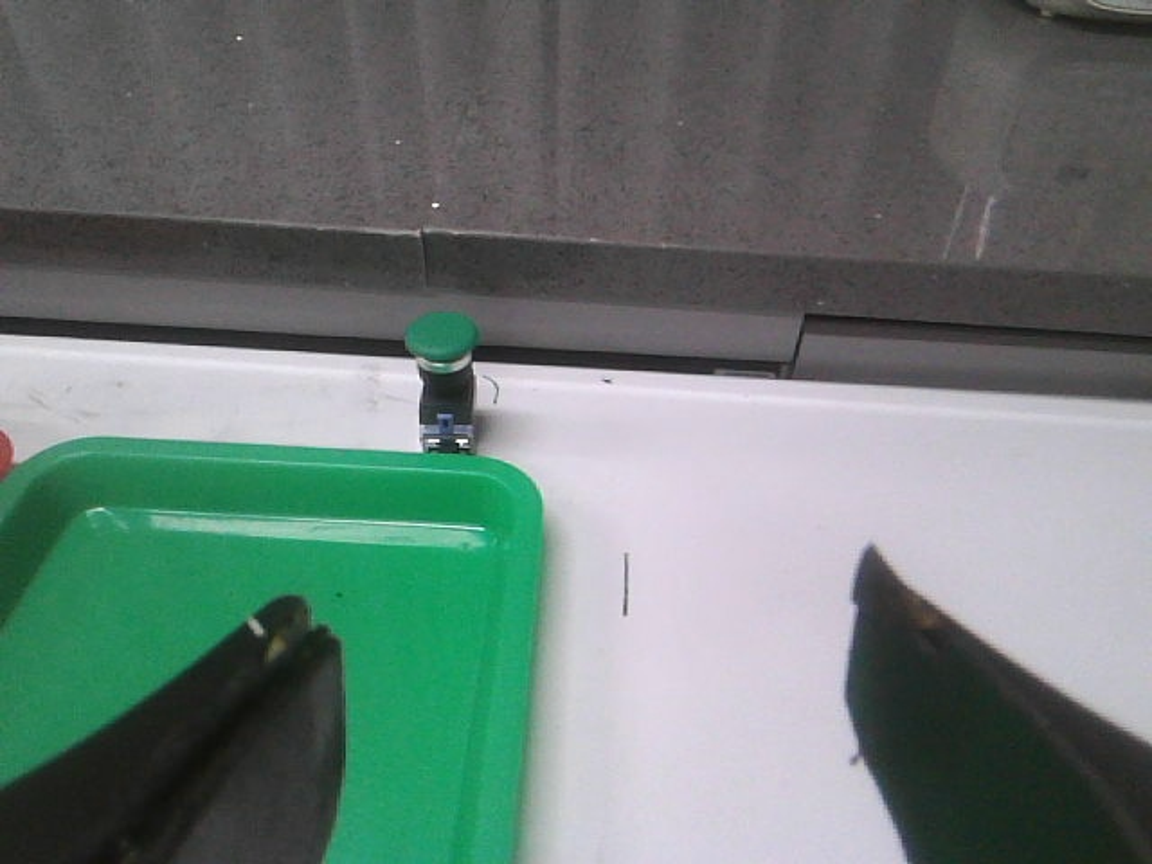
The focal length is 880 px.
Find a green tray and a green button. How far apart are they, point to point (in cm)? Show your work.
Green tray: at (141, 548), depth ≈ 43.7 cm
Green button: at (441, 337), depth ≈ 45.4 cm
Gap in the image plane ≈ 17.8 cm
Depth gap = 45.4 − 43.7 = 1.7 cm
Total distance = √(gap in the image plane² + depth gap²) = √(17.8² + 1.7²) = 17.9 cm
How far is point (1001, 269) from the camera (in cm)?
48.8
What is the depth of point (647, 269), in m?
0.501
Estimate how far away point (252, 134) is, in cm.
57.7
